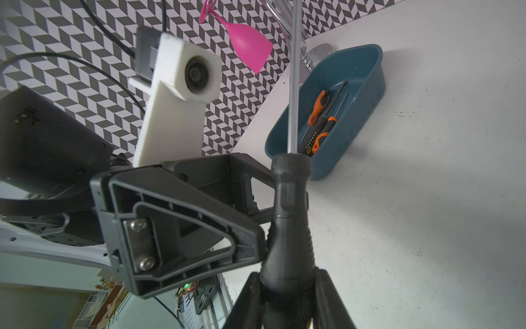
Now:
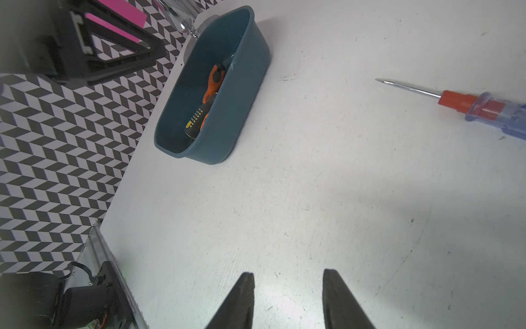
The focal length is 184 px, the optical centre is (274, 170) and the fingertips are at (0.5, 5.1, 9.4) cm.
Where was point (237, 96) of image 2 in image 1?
[350, 126]
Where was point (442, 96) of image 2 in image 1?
out of view
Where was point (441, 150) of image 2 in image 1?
out of view
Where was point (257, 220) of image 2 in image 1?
[354, 246]
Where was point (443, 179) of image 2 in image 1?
out of view
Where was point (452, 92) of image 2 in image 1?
out of view
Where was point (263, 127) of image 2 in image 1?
[369, 157]
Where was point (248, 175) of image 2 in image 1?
[348, 200]
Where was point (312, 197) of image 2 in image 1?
[427, 245]
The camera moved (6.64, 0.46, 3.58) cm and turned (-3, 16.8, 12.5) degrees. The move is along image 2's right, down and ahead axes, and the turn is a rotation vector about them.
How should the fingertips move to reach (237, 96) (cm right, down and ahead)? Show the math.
Same point in image 1: (350, 126)
Lens distortion: small
Corrected for the turn = (350, 126) rotated by (3, -16.8, -12.5) degrees = (282, 110)
Parallax in x = 282 - 237 = 45 px
Pixels from centre = 282 - 274 = 8 px
Depth = (focal length * move right - pixels from centre * move ahead) / parallax = (184 * 6.64 - 8 * 3.58) / 45 = (1221.76 - 28.64) / 45 = 1193.12 / 45 = 26.5 cm
Right of the camera ~ -5.3 cm
Down from the camera ~ -10.0 cm
From the fingertips = (right, down, depth) - fingertips = (-5.3, -10.0, 26.5) - (0.5, 5.1, 9.4) = (-5.8, -15.1, 17.1) cm
Between the fingers? no
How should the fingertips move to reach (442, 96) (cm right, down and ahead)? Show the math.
Same point in image 1: out of view, so can't triangulate
Depth ~ 15.3 cm
Right of the camera ~ 14.0 cm
Down from the camera ~ -5.8 cm
From the fingertips = (right, down, depth) - fingertips = (14.0, -5.8, 15.3) - (0.5, 5.1, 9.4) = (13.5, -10.9, 5.9) cm
Between the fingers? no
